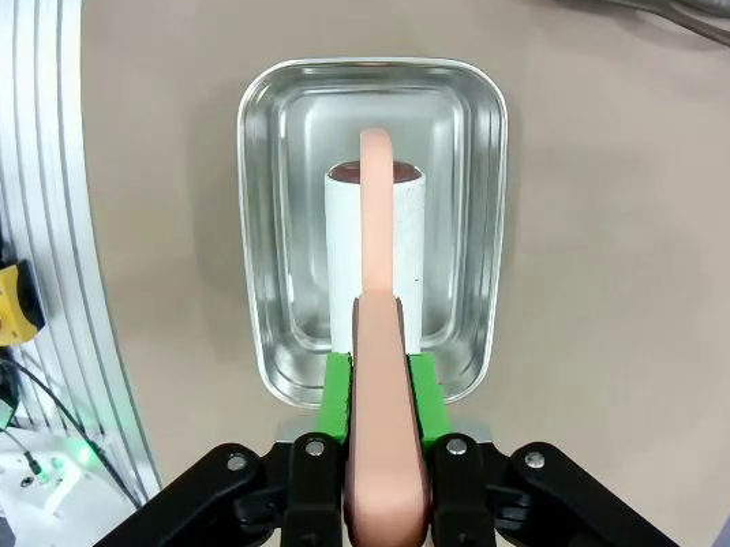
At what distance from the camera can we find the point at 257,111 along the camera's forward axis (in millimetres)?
231

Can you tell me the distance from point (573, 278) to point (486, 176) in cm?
11.3

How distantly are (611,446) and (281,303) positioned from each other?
29.1cm

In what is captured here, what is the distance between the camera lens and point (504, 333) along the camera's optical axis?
0.321 m

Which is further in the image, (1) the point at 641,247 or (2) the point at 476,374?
(1) the point at 641,247

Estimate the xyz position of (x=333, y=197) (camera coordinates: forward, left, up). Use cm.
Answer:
(19.8, 1.3, 3.1)

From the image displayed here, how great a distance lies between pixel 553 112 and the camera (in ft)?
0.891

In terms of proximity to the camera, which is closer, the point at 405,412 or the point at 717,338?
the point at 405,412

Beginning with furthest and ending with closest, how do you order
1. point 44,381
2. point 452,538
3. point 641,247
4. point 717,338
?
point 44,381, point 717,338, point 641,247, point 452,538

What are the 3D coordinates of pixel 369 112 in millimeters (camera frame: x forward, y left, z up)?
(271, -2, 91)

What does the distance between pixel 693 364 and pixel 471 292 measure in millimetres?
224

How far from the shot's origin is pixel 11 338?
42.7cm

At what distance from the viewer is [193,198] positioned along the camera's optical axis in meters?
0.289

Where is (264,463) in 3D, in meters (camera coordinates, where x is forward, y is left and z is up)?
(0.104, 0.023, -0.042)

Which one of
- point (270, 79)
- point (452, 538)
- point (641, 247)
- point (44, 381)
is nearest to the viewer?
point (452, 538)

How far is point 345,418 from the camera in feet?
0.395

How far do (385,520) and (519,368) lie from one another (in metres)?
0.260

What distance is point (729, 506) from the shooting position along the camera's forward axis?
1.326 ft

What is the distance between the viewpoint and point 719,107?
265 mm

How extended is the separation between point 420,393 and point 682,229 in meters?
0.273

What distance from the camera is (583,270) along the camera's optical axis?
306 millimetres

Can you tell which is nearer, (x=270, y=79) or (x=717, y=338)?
(x=270, y=79)

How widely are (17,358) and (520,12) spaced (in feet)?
2.073
